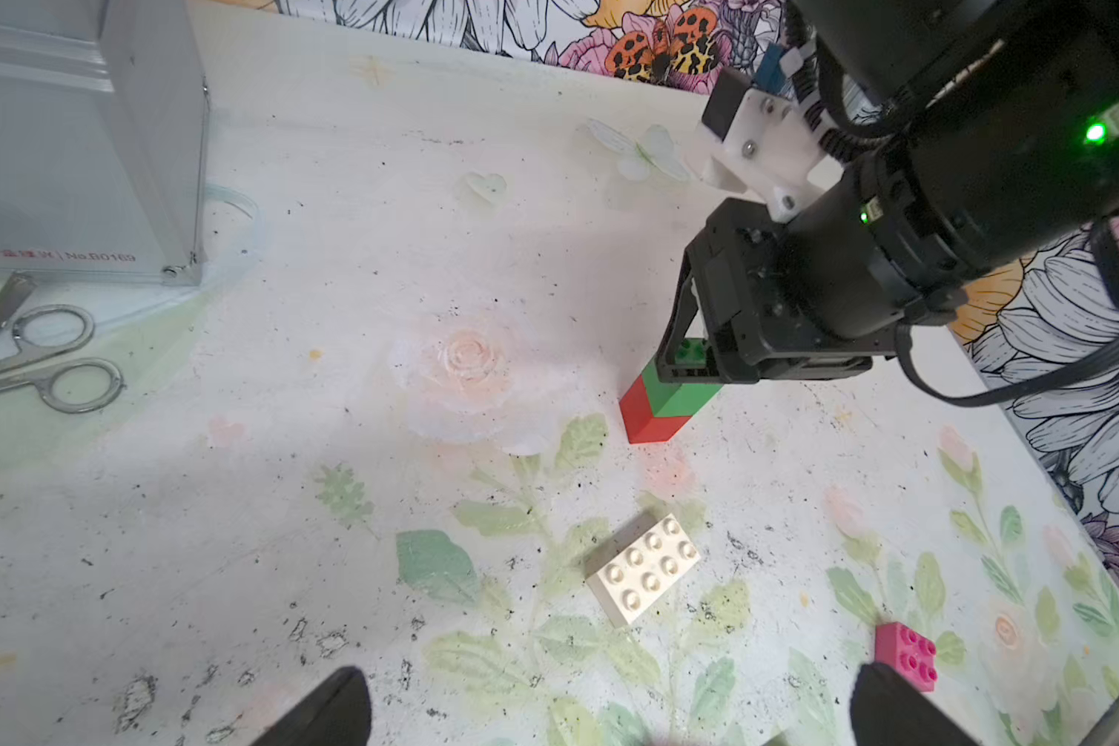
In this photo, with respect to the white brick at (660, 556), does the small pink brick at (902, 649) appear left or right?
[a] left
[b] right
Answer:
b
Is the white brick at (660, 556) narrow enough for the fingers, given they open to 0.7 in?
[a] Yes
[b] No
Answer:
b
